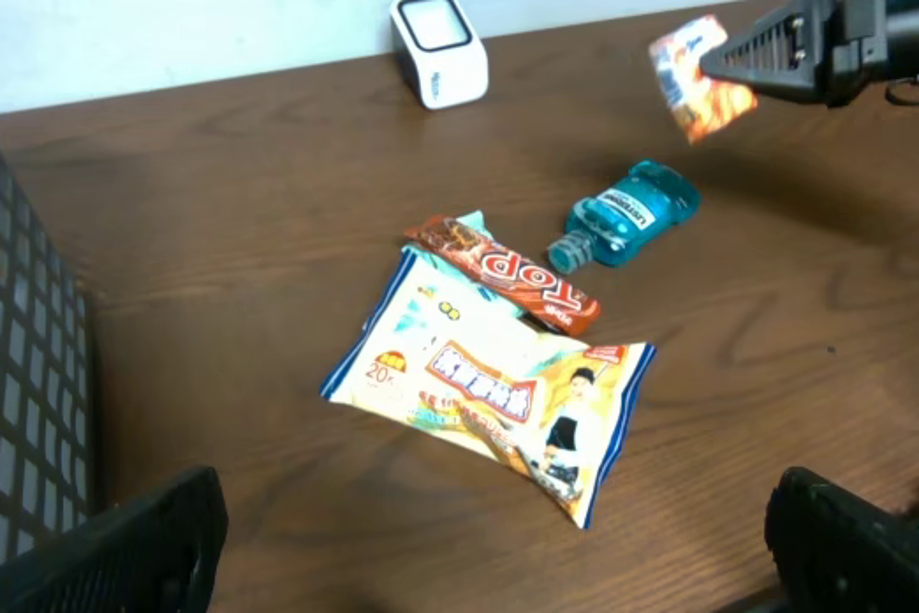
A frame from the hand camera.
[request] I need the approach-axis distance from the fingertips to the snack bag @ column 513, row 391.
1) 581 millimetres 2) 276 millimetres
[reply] 2)
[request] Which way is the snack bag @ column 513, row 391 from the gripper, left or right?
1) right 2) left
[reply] 1)
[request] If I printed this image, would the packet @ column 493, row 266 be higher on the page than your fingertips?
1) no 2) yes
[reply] 2)
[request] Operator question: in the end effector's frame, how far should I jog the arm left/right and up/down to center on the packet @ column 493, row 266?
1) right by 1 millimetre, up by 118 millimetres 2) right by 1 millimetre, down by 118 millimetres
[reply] 2)
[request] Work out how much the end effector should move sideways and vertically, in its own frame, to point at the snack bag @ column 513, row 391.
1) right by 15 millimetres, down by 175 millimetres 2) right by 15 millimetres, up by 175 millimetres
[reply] 1)
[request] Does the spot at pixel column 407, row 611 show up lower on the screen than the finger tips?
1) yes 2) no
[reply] 1)
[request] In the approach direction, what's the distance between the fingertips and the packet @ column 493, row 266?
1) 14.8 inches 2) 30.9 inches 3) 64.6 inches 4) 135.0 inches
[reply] 1)
